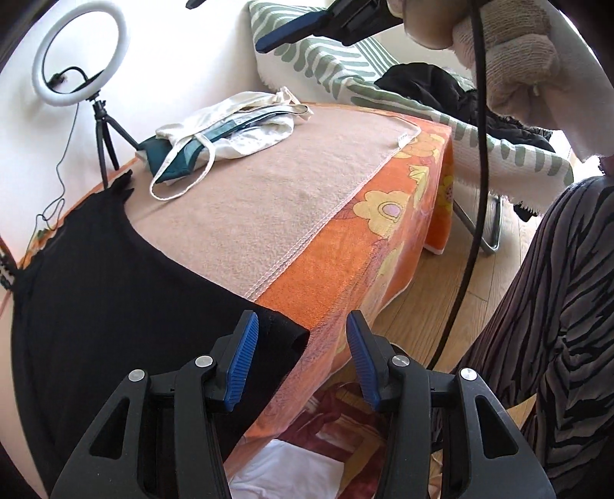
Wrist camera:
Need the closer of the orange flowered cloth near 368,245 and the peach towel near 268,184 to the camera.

the orange flowered cloth

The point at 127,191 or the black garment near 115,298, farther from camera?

the point at 127,191

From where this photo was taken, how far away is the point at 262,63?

570 mm

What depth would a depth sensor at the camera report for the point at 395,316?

499 mm

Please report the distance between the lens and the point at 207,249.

186 mm

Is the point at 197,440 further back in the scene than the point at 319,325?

nope

